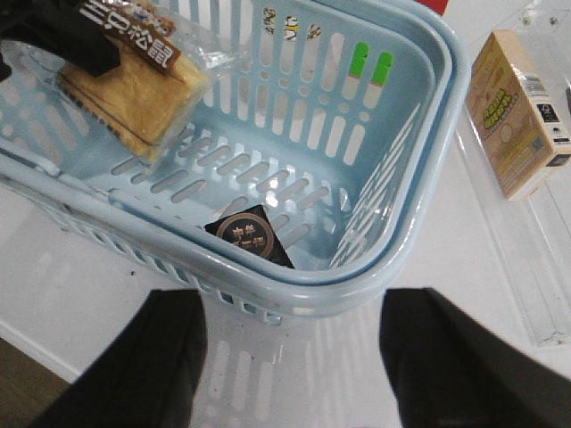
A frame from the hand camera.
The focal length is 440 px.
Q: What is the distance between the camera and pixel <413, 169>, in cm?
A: 23.2
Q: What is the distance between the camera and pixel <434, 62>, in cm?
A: 29.0
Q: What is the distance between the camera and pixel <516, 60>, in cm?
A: 42.9
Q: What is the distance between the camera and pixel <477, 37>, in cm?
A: 57.1
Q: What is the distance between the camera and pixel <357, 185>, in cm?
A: 42.1
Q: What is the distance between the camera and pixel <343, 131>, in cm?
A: 39.1
